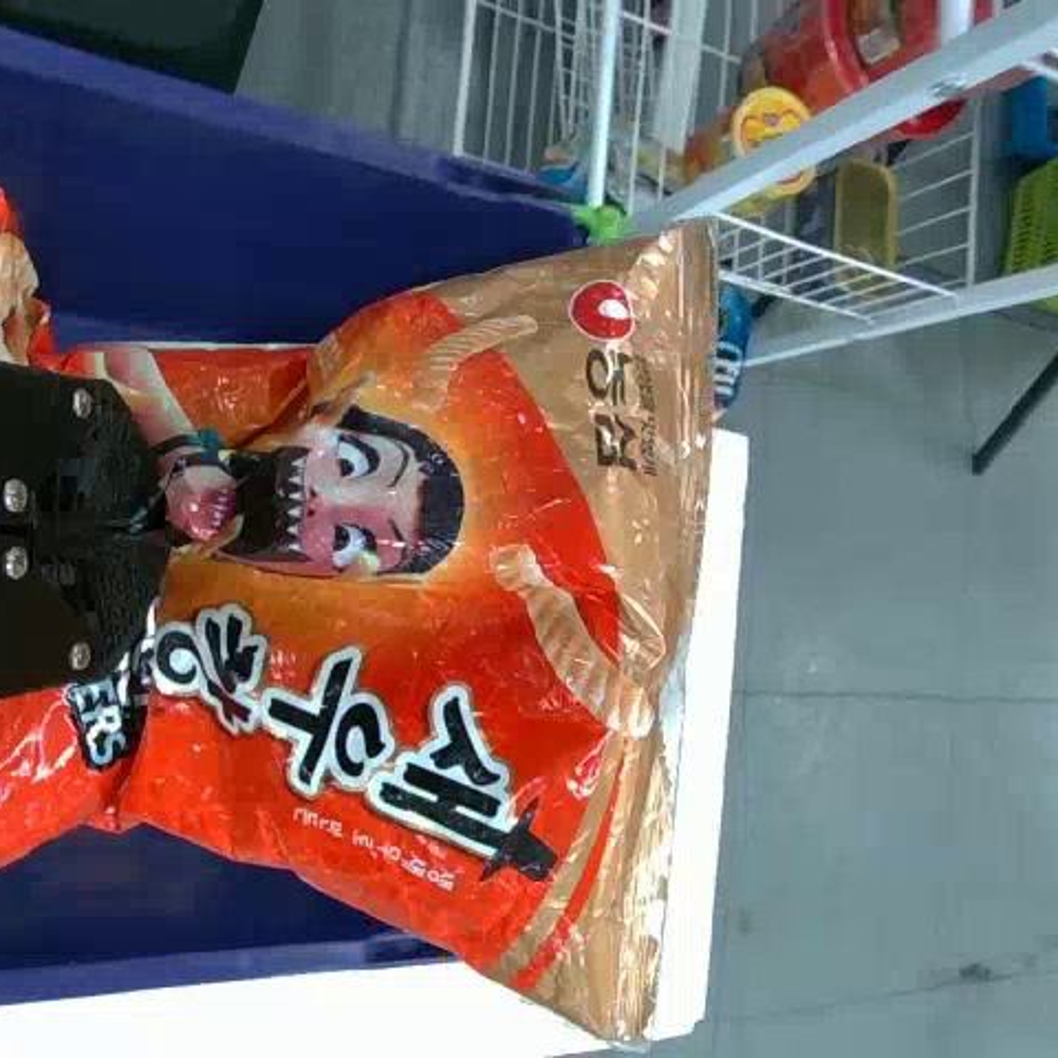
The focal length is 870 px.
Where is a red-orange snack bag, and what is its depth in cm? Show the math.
Position in the image: (426, 611)
Opposite edges: (156, 678), (687, 629)
Size in the image = √((687 − 156)² + (678 − 629)²) = 533 px
Real size ≈ 11.2 cm
Depth = focal length × real size ÷ size in the image = 870 × 11.2 ÷ 533 = 18.3 cm
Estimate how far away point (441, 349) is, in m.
0.170
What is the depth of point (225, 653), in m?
0.182
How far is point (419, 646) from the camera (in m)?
0.167
